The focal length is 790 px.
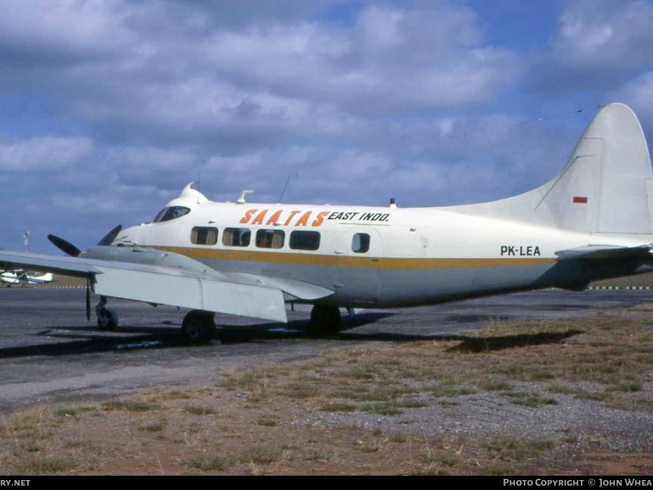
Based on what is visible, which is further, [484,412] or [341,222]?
[341,222]

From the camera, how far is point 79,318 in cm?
2952

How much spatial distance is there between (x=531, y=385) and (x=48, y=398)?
7.74 metres

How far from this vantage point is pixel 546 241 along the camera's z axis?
62.6ft

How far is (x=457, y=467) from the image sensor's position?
793cm

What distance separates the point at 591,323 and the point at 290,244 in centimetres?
1029

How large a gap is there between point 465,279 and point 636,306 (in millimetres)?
18103

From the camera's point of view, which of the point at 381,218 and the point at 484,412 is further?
the point at 381,218

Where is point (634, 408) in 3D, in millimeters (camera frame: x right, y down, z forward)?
(4301, 2284, 11123)

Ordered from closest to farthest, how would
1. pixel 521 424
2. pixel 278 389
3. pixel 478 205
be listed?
pixel 521 424 < pixel 278 389 < pixel 478 205

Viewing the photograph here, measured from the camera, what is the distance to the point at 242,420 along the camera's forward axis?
10.5 metres

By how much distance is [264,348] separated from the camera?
19.7 metres

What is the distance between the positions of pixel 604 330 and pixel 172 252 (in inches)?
497

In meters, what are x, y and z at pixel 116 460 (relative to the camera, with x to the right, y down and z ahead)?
(-2.18, 2.23, 8.16)

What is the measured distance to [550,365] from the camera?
15.3m

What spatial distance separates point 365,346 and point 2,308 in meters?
22.1

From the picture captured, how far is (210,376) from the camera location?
1458 cm

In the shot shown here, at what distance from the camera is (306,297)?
21.1 metres

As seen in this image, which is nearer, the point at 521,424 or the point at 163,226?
the point at 521,424

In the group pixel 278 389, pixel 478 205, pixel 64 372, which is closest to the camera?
pixel 278 389

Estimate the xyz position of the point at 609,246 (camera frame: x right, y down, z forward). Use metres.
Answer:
(6.50, 0.03, 18.25)

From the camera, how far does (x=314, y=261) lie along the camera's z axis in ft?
70.6

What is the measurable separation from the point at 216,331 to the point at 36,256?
627 centimetres
